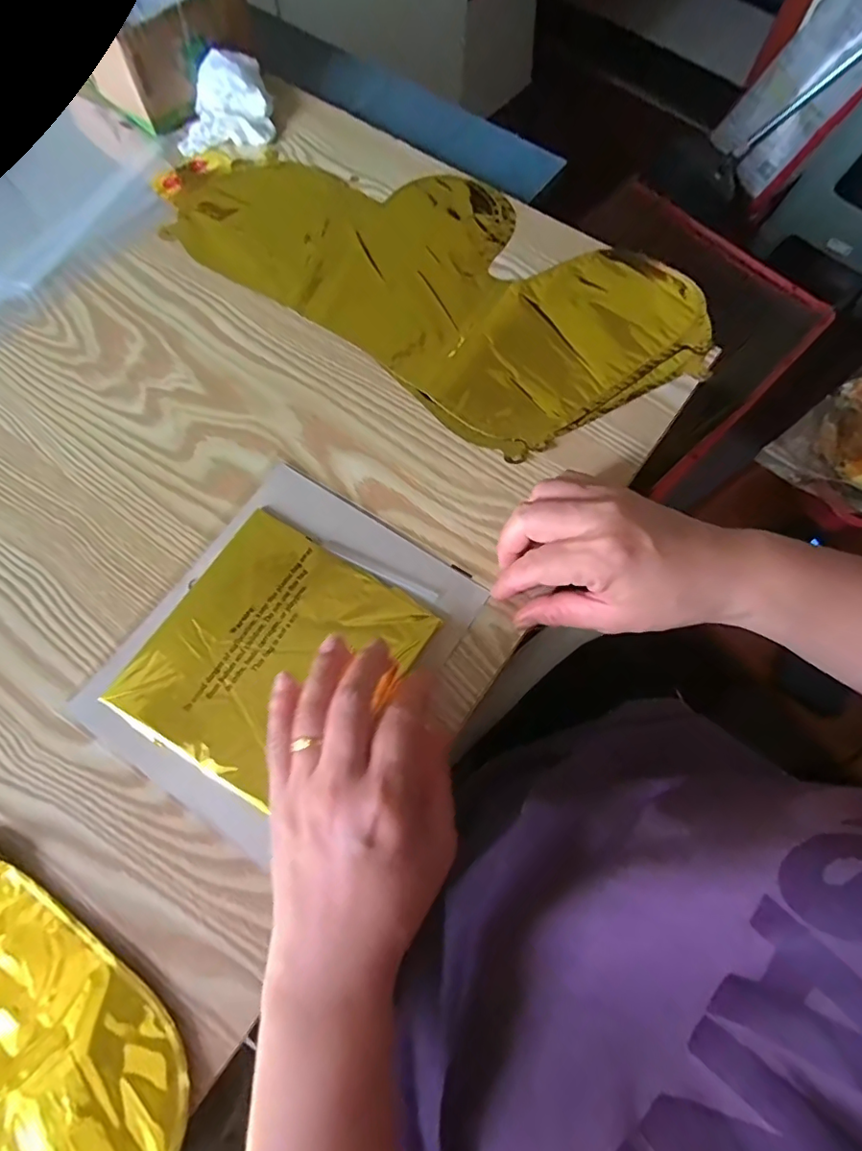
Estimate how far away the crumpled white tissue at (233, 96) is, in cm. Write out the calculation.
Edge pixels: (224, 49), (224, 147)
Real size ≈ 8.4 cm
Size in pixels = 147 - 49 = 98 px
Focal length ≈ 540 px
Distance = focal length · real size / size in pixels = 540 · 8.4 / 98 = 46.3 cm
